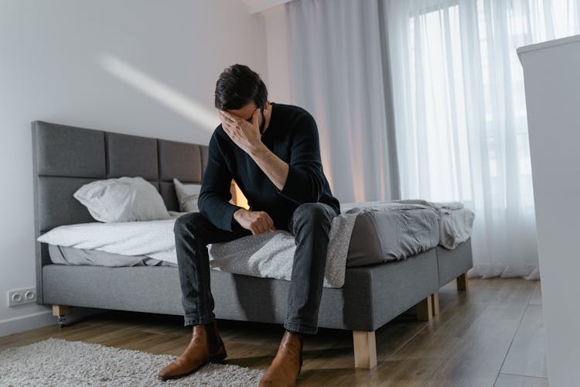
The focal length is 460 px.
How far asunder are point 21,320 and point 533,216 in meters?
3.37

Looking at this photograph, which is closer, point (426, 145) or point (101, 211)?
point (101, 211)

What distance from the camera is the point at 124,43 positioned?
10.7ft

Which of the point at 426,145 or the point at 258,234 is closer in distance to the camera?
the point at 258,234

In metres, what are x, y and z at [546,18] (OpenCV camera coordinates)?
(1.82, -1.24, 3.29)

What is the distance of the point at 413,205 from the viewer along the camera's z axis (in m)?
2.24

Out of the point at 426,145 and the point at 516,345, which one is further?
the point at 426,145

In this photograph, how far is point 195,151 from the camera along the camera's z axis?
12.0ft

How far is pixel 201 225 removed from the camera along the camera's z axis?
1766 millimetres

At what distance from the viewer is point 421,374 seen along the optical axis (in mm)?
1478

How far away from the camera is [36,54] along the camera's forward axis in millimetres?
2682

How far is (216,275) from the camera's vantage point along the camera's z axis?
1.92m

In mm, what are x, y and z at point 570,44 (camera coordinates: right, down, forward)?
(506, -269, 836)

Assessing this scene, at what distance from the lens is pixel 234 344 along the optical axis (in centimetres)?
193

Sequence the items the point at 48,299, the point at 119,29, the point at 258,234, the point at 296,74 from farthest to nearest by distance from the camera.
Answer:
the point at 296,74
the point at 119,29
the point at 48,299
the point at 258,234

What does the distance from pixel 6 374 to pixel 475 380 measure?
1.62 metres

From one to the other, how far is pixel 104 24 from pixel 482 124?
2827 millimetres

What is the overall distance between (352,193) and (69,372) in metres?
2.96

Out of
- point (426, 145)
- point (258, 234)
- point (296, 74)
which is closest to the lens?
point (258, 234)

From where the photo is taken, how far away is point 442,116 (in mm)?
3785

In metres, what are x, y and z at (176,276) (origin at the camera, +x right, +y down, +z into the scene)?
(-0.51, 0.37, 2.08)

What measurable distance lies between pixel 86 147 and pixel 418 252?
2.00 metres

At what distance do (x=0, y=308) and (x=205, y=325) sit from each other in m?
1.43
